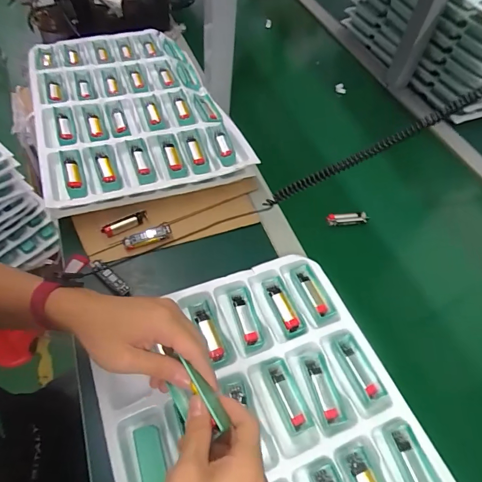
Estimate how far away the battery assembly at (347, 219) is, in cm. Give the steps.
Opposite edges: (326, 220), (368, 217)
Physical size ≈ 7.1 cm
Apparent size = √((368 − 326)² + (220 − 217)²) = 42 px
Focal length ≈ 360 px
Distance = focal length × physical size / apparent size = 360 × 7.1 / 42 = 60.9 cm
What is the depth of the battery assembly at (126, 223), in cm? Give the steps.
Opposite edges: (101, 232), (146, 214)
Physical size ≈ 7.1 cm
Apparent size = √((146 − 101)² + (232 − 214)²) = 48 px
Distance = focal length × physical size / apparent size = 360 × 7.1 / 48 = 53.2 cm
